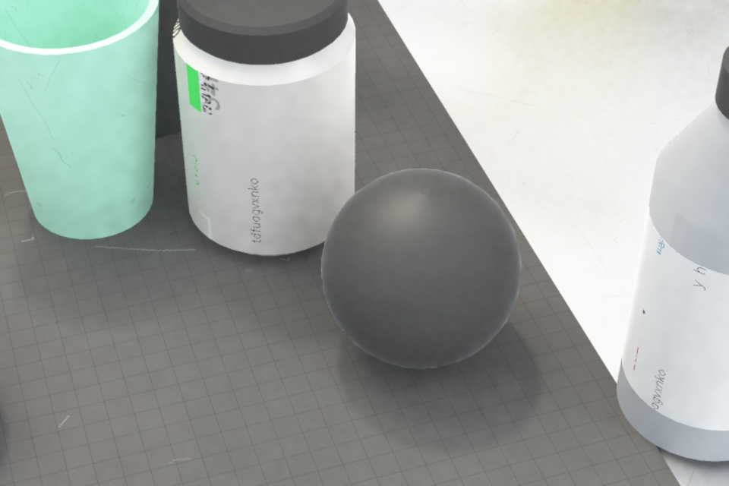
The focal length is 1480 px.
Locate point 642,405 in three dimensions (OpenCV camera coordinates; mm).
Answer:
(90, 53, 479)

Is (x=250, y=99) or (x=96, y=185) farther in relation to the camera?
(x=96, y=185)

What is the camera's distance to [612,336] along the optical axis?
1.715ft

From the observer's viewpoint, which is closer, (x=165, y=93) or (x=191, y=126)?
(x=191, y=126)

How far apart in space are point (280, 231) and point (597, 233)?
0.401 feet

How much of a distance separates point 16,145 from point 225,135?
0.266ft

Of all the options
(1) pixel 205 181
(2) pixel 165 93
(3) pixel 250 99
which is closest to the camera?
(3) pixel 250 99

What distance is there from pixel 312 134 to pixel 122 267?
0.09m

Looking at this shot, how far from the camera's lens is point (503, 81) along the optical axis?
25.06 inches

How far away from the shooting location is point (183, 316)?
1.724 feet

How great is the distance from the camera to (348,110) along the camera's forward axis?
522 millimetres

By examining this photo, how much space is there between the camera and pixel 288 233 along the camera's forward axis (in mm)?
535

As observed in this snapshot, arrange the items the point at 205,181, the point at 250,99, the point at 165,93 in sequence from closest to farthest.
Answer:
the point at 250,99, the point at 205,181, the point at 165,93

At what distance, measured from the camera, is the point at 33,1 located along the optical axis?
0.54m

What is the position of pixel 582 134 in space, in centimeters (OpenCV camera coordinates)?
(8.9, -4.4, 60.9)

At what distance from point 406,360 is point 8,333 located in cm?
14.3

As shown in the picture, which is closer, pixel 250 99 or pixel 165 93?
pixel 250 99

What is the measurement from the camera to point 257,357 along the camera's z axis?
511 millimetres

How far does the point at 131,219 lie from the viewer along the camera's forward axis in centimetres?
55.8

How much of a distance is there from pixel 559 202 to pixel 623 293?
5.4 centimetres

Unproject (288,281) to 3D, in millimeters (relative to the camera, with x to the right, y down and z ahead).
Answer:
(-28, 14, 539)

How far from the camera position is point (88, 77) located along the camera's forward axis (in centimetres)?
49.9
